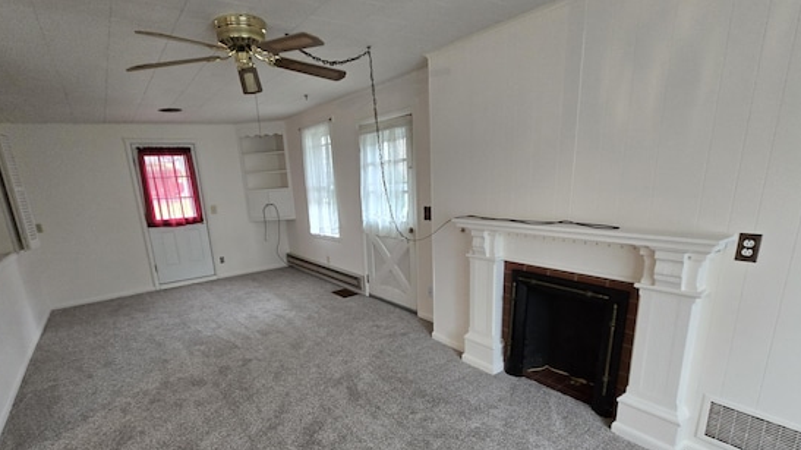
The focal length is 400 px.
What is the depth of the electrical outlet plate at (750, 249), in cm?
174.6
